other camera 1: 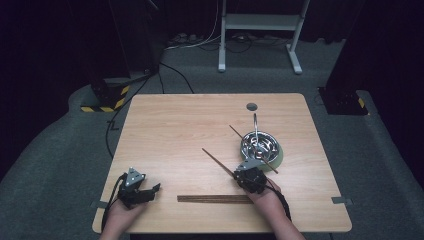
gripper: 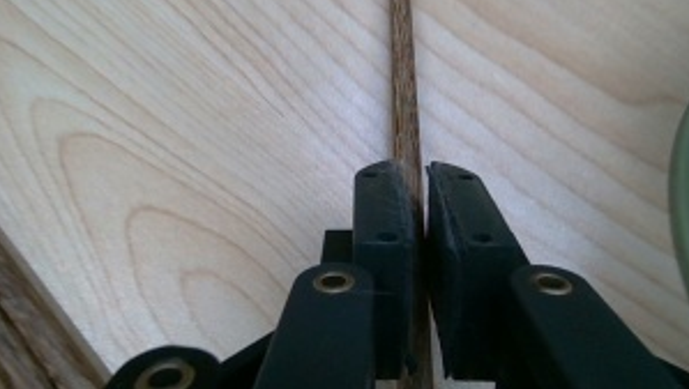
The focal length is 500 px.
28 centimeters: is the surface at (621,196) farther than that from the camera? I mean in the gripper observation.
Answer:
No.
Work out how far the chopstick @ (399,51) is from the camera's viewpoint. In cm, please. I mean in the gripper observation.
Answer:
14.4
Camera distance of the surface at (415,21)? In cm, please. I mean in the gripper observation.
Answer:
15.0
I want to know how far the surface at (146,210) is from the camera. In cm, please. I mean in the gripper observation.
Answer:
12.5
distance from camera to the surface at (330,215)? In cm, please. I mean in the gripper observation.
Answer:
12.4
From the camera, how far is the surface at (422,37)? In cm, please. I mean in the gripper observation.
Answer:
14.7
